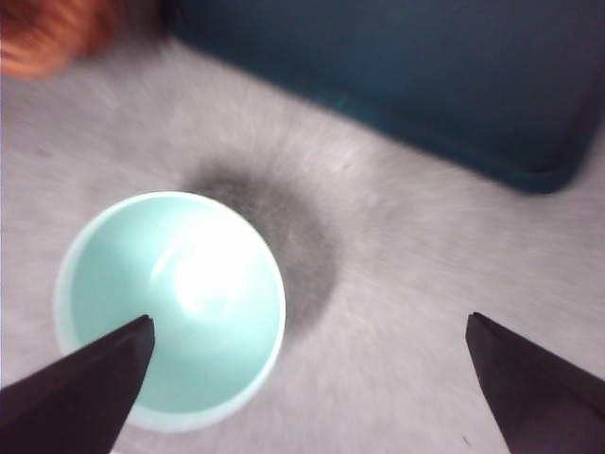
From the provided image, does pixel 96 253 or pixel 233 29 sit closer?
pixel 96 253

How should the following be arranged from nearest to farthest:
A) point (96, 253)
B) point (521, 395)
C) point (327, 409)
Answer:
point (521, 395), point (96, 253), point (327, 409)

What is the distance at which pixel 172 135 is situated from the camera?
270mm

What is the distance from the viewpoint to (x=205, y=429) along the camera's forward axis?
0.909 ft

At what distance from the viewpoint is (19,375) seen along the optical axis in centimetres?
29.0

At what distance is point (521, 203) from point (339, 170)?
10.7 centimetres

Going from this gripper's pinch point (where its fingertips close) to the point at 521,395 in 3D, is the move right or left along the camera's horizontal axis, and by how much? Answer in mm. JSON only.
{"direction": "right", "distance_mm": 46}

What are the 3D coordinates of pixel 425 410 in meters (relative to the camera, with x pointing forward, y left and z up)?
(0.258, -0.070, -0.111)

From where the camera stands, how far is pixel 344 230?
0.260 m

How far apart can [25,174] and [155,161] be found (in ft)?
0.296

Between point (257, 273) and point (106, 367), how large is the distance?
154 mm

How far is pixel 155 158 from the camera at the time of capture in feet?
0.893

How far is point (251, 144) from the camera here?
265 millimetres

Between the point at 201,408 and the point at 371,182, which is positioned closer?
the point at 201,408

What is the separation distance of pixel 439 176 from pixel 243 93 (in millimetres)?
129

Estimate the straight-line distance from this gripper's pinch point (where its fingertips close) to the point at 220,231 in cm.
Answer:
14.2

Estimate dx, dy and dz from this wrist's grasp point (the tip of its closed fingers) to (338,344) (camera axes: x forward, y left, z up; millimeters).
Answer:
(140, -17, -44)

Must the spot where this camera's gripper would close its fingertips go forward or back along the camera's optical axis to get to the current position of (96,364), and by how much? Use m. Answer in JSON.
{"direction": "back", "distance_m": 0.028}

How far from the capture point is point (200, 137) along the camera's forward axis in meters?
0.268

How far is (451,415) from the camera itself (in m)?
0.256

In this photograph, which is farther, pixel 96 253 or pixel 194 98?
pixel 194 98

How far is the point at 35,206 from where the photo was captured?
0.283 meters

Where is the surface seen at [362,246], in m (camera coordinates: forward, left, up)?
(0.259, -0.032, -0.013)

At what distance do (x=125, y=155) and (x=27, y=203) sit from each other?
0.248 ft

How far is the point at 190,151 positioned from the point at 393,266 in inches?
5.72

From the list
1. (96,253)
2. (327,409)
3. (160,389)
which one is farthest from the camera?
(327,409)

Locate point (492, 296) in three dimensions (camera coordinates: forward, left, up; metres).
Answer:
(0.251, -0.107, -0.042)
